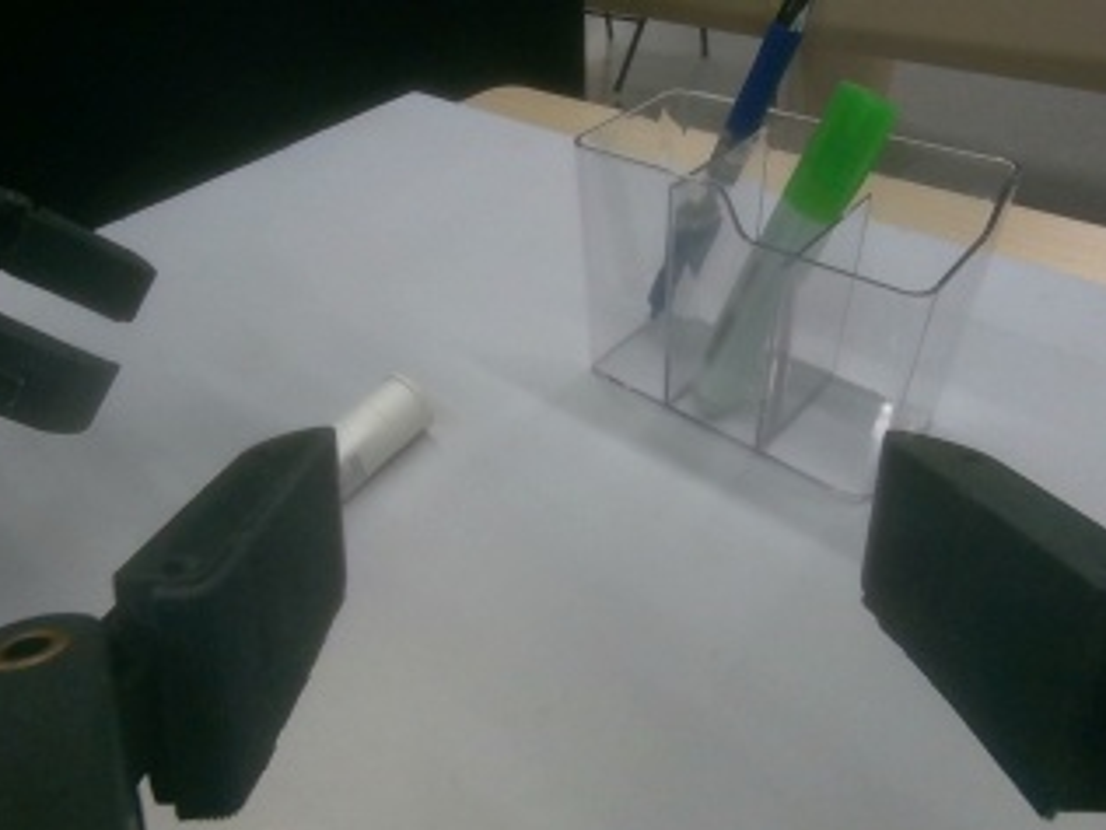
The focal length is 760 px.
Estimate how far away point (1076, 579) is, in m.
0.07
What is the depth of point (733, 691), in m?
0.22
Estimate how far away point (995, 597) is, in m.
0.08
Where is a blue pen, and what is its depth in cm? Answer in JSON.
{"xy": [698, 218], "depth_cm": 24.1}
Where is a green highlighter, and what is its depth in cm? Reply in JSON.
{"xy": [838, 162], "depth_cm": 23.9}
